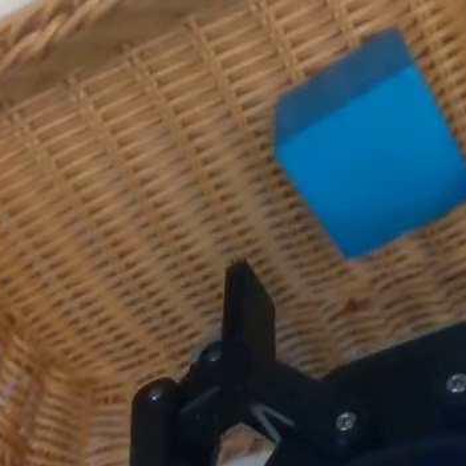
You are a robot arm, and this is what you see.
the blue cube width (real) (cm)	5.1
